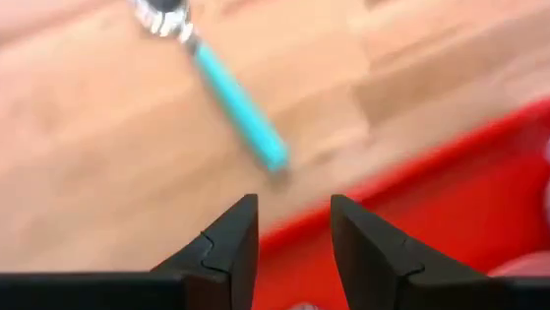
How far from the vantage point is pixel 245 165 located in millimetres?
257

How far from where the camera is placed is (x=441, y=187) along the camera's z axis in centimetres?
26.7

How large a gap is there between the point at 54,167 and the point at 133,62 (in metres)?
0.104

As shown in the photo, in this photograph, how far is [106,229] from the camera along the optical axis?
246 millimetres

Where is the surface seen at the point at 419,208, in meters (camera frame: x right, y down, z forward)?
(0.120, 0.044, 0.265)

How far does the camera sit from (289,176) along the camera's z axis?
0.852 feet

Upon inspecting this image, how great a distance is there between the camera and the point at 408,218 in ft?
0.865

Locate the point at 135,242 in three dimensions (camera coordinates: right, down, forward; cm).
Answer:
(-11.0, 6.9, 24.7)

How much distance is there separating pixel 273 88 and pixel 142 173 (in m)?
0.126

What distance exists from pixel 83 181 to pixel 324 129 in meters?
0.197

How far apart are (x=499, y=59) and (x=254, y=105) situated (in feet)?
0.722

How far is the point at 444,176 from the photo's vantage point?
0.268m

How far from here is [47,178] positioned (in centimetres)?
24.5

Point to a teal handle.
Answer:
[233, 104]

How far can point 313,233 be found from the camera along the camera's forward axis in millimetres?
255
